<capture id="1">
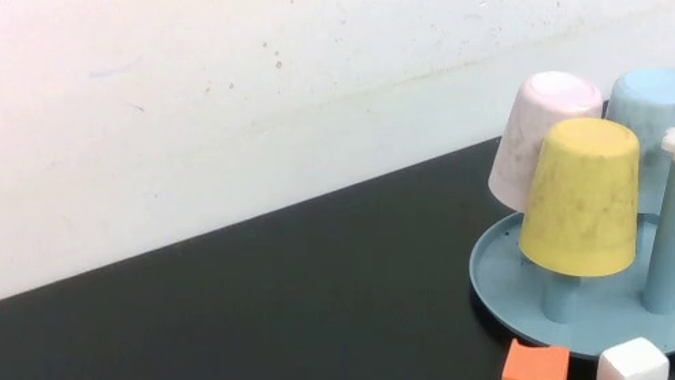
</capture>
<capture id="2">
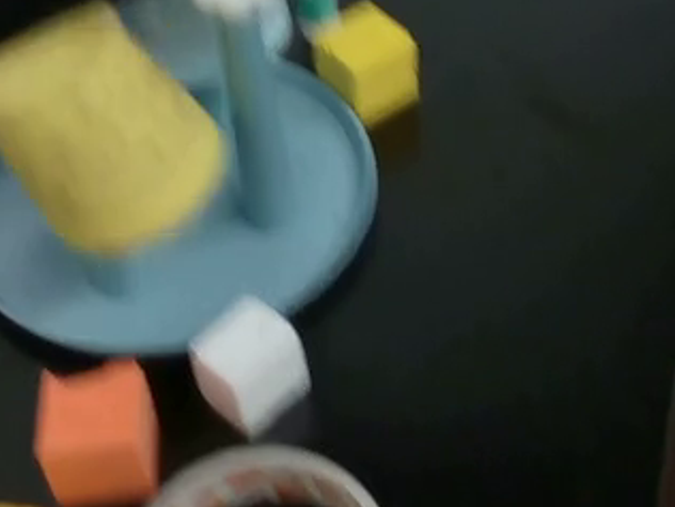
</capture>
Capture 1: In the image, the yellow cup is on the right.
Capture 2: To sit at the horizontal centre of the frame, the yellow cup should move right.
